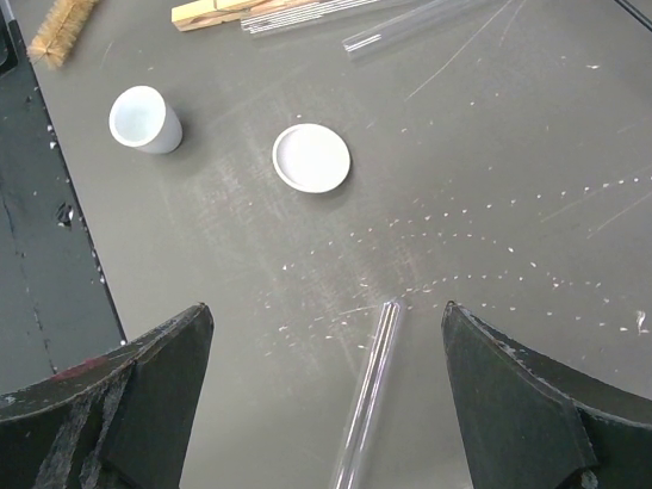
What's the distance from my viewpoint to the spot at x=78, y=296? Don't use digits. -> fourteen inches
Measure the straight-line distance from the spot at x=59, y=233 to the spot at x=204, y=255. Don't use digits. -> five inches
How far does the spot at x=305, y=8 lie from the point of view of this shot? Don't use digits. -> fourteen inches
From where this photo was taken, how far away is the spot at x=59, y=233? Don't use digits. -> fifteen inches
Please tell me the depth of the spot at x=587, y=43 as seen from the camera. Don't use digits. -> twelve inches
Could you estimate how far the spot at x=461, y=60 is from the camera? Don't use digits. -> thirteen inches
How far away from the viewer does the spot at x=210, y=406 sit? Don't use digits. -> thirteen inches
